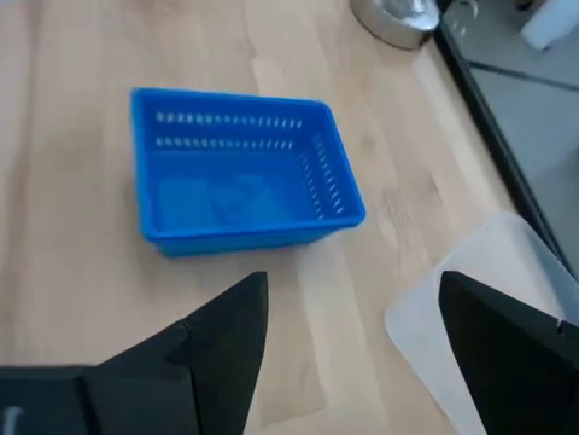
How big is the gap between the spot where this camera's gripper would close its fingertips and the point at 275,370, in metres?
0.182

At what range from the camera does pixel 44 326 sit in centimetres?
23.7

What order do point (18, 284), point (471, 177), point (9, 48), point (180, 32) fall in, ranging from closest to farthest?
point (18, 284) → point (9, 48) → point (180, 32) → point (471, 177)

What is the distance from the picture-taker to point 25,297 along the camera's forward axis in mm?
242

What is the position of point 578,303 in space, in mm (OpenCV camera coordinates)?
(308, 92, 393)

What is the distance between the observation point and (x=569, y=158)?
2055 millimetres

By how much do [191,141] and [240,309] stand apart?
10.05 inches

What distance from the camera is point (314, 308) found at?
29.7 centimetres

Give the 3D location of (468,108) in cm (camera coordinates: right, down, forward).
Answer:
(23.4, -14.3, 49.5)

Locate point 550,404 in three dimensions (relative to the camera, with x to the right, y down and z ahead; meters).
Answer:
(0.043, 0.031, 0.060)

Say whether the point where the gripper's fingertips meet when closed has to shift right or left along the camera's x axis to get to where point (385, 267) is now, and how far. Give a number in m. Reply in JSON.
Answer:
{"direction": "right", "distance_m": 0.066}

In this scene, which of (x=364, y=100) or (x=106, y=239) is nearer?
(x=106, y=239)

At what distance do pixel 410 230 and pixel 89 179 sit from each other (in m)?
0.273

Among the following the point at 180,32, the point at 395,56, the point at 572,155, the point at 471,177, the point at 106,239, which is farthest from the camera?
the point at 572,155

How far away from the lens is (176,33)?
388 millimetres

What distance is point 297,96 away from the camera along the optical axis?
40.2cm

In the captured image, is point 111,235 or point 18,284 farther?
point 111,235

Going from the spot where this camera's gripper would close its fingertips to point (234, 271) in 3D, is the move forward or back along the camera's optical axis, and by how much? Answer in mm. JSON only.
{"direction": "forward", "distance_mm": 184}

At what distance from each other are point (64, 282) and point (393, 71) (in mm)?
419

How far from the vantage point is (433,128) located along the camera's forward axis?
0.453m

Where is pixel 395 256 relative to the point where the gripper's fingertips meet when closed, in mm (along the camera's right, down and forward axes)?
(77, 16, 237)

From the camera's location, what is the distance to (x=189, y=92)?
278 mm

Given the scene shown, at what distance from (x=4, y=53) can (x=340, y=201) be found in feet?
0.930

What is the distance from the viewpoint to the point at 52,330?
0.780ft

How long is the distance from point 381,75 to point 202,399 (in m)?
0.471

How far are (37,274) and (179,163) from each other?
123mm

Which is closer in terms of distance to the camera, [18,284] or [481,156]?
[18,284]
